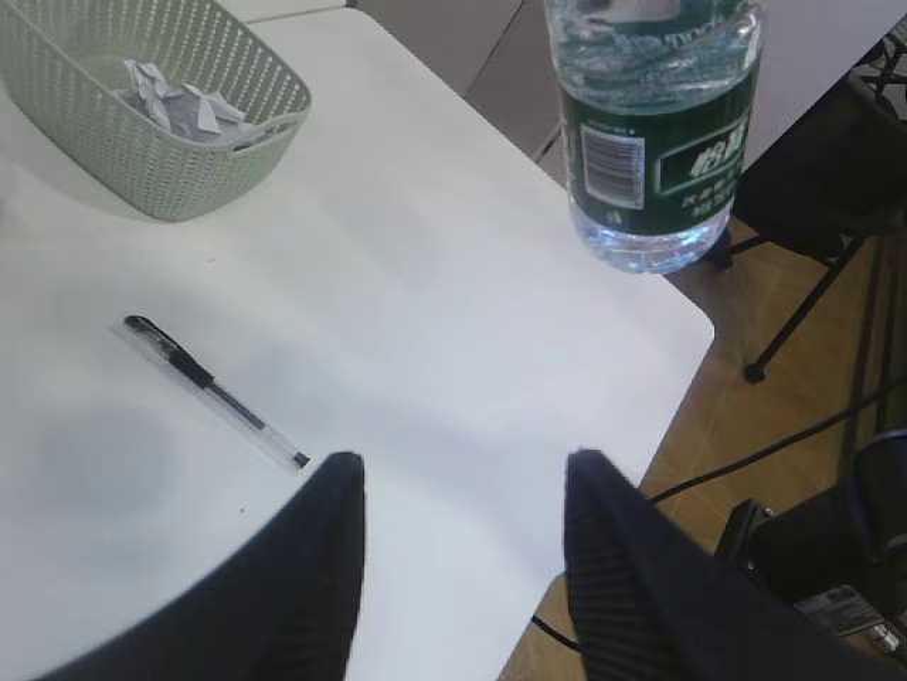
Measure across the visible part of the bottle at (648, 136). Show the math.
Real size ≈ 5.2 cm
Edge pixels: (566, 136), (746, 136)
Size in the image = 746 − 566 = 180 px
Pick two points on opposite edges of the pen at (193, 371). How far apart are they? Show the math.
Real size ≈ 14.8 cm
Edge pixels: (130, 316), (303, 466)
Size in the image = √((303 − 130)² + (466 − 316)²) = 229 px
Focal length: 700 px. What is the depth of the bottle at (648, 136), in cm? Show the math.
Distance = focal length × real size ÷ size in the image = 700 × 5.2 ÷ 180 = 20.2 cm
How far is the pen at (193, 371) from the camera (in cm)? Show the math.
Distance = focal length × real size ÷ size in the image = 700 × 14.8 ÷ 229 = 45.2 cm
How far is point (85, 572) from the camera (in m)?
0.363
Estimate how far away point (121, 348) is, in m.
0.447
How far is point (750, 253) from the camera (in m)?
2.512
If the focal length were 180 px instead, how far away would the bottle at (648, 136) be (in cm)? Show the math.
Distance = focal length × real size ÷ size in the image = 180 × 5.2 ÷ 180 = 5.2 cm
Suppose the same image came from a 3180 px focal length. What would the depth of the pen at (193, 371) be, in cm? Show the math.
Distance = focal length × real size ÷ size in the image = 3180 × 14.8 ÷ 229 = 205.5 cm
